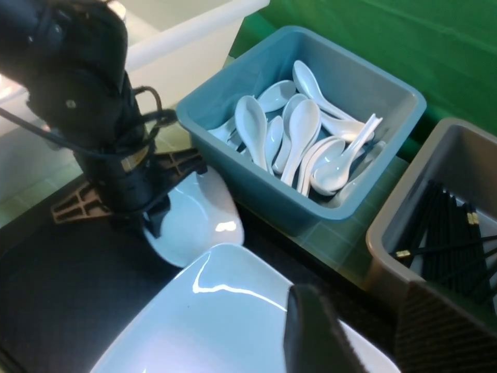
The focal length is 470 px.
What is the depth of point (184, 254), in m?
0.486
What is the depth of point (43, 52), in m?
0.283
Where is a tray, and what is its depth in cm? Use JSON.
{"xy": [67, 278], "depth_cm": 46.7}
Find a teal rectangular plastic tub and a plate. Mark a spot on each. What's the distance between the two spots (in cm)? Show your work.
Teal rectangular plastic tub: at (361, 88), depth ≈ 62.5 cm
Plate: at (207, 328), depth ≈ 44.8 cm
Gap in the image plane ≈ 34.1 cm
Depth gap = 62.5 − 44.8 = 17.7 cm
Distance = √(gap in the image plane² + depth gap²) = √(34.1² + 17.7²) = 38.4 cm
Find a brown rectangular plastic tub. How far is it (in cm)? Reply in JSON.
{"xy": [465, 158], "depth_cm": 57.6}
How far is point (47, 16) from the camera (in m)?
0.276
